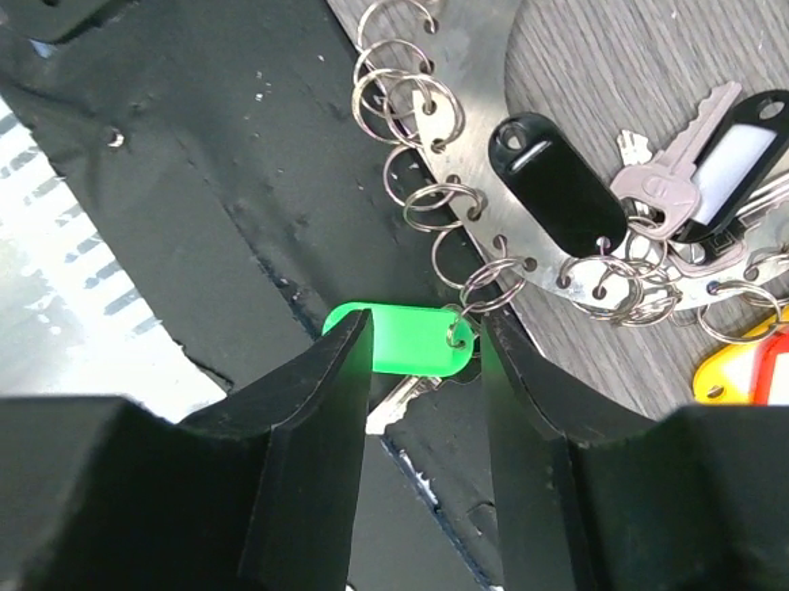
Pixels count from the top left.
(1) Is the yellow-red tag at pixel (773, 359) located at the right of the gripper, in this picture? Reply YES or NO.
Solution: YES
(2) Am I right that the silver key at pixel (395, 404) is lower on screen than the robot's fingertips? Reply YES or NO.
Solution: YES
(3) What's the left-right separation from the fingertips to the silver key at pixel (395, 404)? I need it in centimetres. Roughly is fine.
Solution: 1 left
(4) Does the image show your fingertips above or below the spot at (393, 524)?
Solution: above
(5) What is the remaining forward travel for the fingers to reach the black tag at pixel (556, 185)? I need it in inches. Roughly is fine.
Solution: 1
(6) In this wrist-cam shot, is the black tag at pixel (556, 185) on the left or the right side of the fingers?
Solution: right
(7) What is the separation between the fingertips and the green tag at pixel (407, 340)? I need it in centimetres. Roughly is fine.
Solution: 2
